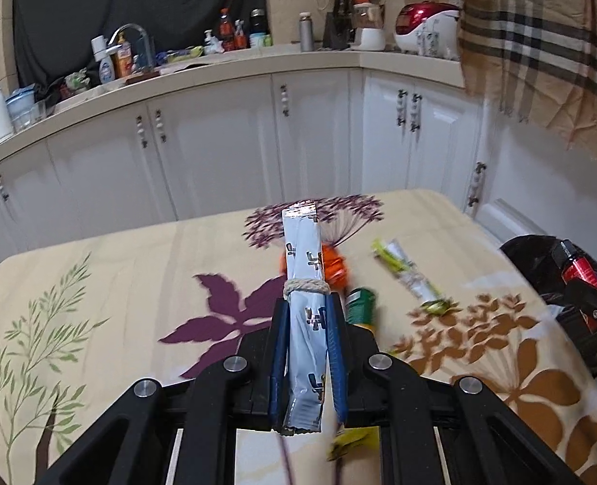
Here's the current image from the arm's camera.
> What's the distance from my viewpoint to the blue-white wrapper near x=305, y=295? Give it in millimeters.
approx. 104 millimetres
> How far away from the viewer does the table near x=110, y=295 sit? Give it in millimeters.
approx. 264 millimetres
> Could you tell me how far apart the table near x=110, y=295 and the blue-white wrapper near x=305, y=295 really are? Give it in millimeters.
approx. 261 millimetres
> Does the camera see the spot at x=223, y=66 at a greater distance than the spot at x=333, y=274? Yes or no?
yes
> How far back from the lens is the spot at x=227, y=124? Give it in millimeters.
approx. 946 millimetres
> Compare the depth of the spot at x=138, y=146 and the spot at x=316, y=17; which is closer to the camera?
the spot at x=138, y=146
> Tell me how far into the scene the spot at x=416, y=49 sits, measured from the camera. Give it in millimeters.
approx. 801 millimetres
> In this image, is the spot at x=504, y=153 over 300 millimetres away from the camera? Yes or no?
yes
